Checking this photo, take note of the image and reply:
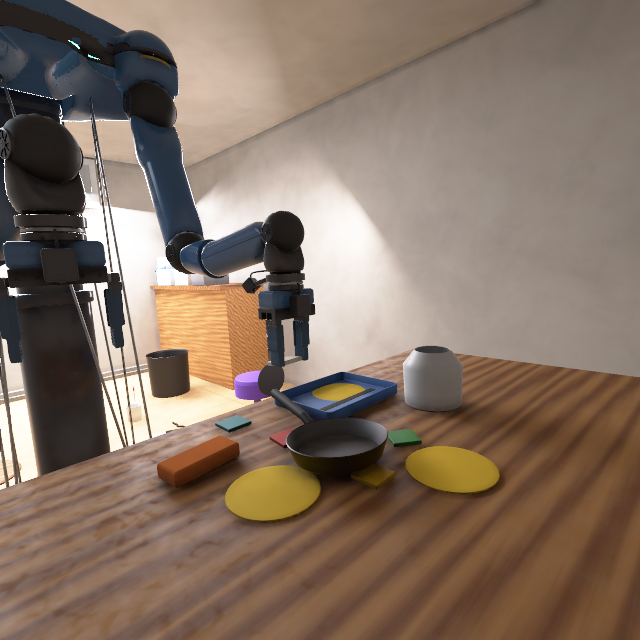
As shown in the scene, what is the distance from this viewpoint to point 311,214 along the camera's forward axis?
3.247 metres

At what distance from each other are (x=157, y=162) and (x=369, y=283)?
2.175m

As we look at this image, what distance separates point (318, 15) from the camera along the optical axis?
1952 millimetres

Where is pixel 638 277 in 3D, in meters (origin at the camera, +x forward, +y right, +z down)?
(1.791, 1.486, -0.198)

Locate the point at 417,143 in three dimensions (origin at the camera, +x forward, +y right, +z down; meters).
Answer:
(2.484, 0.631, -1.142)

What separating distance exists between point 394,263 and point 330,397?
1.918 meters

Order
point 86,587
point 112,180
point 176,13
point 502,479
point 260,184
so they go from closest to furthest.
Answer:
point 86,587 → point 502,479 → point 176,13 → point 260,184 → point 112,180

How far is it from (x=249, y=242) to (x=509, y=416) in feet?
2.116

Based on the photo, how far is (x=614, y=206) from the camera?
181.9 centimetres

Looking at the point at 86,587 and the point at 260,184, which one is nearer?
the point at 86,587

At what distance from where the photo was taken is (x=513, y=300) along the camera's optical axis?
219.4 centimetres

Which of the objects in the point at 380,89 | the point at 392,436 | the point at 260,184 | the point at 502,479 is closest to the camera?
the point at 502,479

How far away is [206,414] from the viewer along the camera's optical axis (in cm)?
304.6

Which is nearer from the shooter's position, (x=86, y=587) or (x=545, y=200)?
(x=86, y=587)

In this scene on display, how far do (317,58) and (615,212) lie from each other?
73.54 inches

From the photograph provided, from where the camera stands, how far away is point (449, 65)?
2.275 m

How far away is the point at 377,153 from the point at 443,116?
0.510 meters

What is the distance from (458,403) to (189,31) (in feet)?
7.550

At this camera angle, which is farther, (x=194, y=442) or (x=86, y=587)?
(x=194, y=442)

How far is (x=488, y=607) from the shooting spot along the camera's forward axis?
1.222ft

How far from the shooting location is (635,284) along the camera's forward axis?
1802 millimetres

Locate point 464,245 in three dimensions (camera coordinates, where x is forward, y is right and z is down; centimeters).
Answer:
(235.4, 88.6, -45.7)

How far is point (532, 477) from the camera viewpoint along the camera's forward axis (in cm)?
58.8
